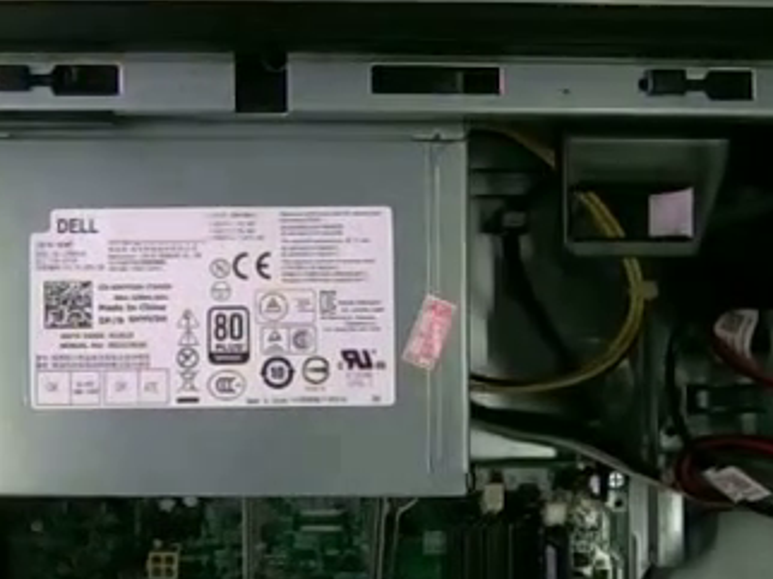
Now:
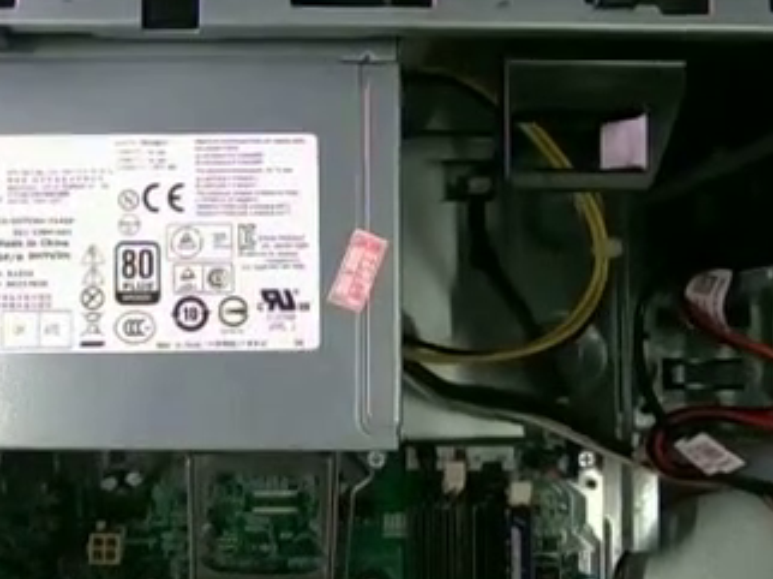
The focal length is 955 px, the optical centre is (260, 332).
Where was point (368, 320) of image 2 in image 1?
[438, 378]
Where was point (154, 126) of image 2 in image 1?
[244, 199]
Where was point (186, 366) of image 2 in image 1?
[273, 420]
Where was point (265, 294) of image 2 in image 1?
[345, 354]
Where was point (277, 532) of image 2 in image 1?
[323, 549]
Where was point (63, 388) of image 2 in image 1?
[161, 441]
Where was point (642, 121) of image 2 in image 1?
[688, 193]
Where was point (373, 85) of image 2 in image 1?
[443, 161]
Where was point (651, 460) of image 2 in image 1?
[678, 482]
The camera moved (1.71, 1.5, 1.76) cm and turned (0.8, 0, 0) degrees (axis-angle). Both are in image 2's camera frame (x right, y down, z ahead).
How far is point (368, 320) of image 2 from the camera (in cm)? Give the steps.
Match in image 1: (438, 378)
Lens distortion: small
Corrected for the turn = (438, 378) rotated by (-0.8, 0, 0) degrees = (438, 391)
Shift in y = 391 - 320 = 71 px
Pixels from centre = 391 - 332 = 59 px
Depth = (focal length * move down - pixels from centre * move ahead) / shift = (955 * 1.5 - 59 * 1.76) / 71 = (1432.5 - 103.84) / 71 = 1328.66 / 71 = 18.7 cm
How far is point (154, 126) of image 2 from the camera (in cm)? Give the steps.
Match in image 1: (244, 199)
Lens distortion: small
Corrected for the turn = (244, 199) rotated by (-0.8, 0, 0) degrees = (244, 213)
Shift in x = 244 - 154 = 90 px
Pixels from centre = 244 - 260 = -16 px
Depth = (focal length * move right - pixels from centre * move ahead) / shift = (955 * 1.71 - (-16) * 1.76) / 90 = (1633.05 - (-28.16)) / 90 = 1661.21 / 90 = 18.5 cm
